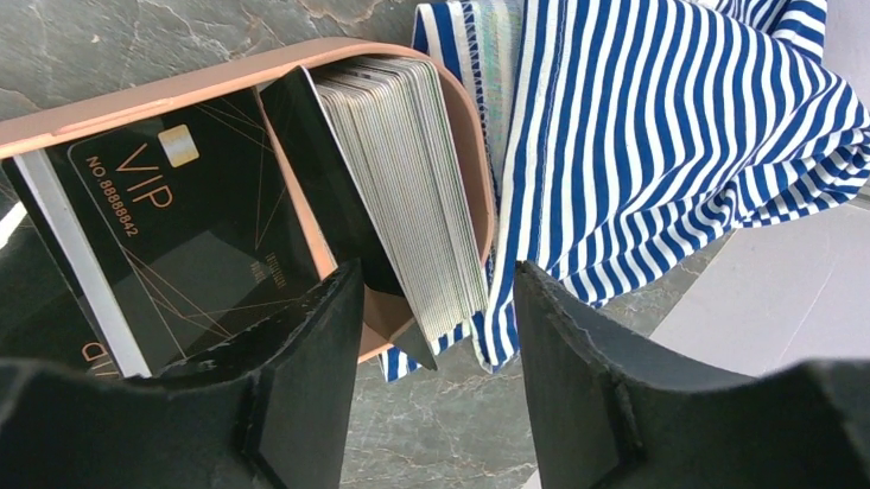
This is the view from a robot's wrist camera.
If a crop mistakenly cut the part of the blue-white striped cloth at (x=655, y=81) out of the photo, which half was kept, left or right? left
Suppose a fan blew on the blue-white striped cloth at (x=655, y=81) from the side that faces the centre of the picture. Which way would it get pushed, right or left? right
